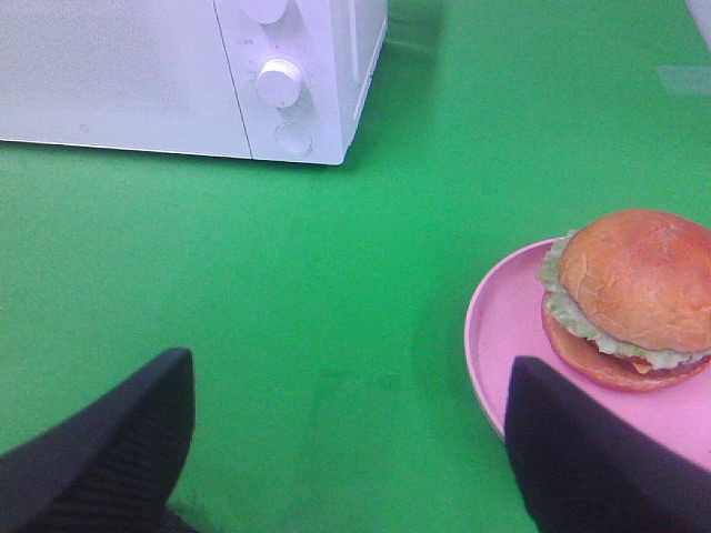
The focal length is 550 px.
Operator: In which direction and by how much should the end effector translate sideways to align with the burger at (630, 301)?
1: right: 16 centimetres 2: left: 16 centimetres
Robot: 1: right: 16 centimetres
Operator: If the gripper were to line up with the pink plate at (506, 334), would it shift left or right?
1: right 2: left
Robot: 1: right
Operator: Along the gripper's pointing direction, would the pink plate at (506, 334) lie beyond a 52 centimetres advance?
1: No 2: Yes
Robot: 1: No
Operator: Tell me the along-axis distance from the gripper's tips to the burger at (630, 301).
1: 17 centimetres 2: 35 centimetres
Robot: 1: 17 centimetres
